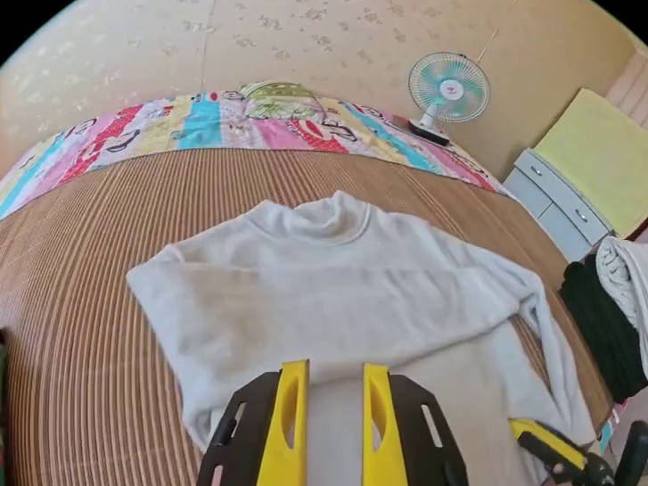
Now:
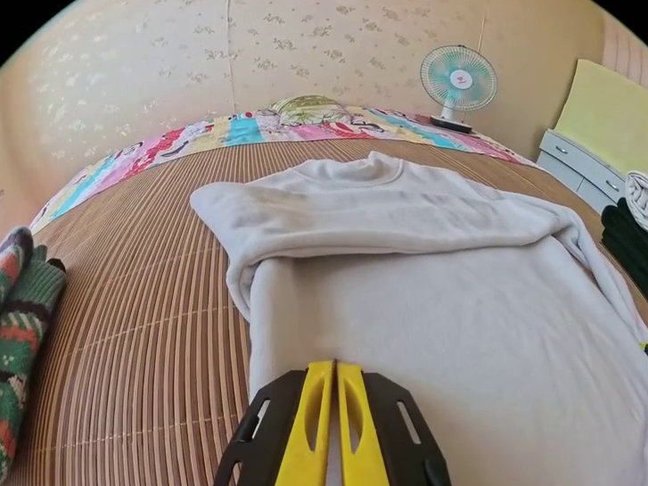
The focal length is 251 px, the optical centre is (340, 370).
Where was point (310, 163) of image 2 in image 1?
[267, 208]
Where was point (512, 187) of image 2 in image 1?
[480, 234]
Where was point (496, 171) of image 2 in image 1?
[467, 206]
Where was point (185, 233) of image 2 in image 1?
[122, 316]
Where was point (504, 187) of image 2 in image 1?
[471, 235]
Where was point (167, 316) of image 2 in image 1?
[123, 449]
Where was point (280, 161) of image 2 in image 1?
[233, 186]
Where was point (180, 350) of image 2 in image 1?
out of view
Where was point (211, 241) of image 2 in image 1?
[151, 338]
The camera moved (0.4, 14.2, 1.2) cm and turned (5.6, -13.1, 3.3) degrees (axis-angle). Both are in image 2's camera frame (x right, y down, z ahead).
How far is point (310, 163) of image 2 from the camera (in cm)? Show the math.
In image 1: (267, 208)
Lens distortion: too large to triangulate
Depth ~ 32.4 cm
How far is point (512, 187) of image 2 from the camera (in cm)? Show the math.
In image 1: (480, 234)
Lens distortion: too large to triangulate
Depth ~ 44.5 cm
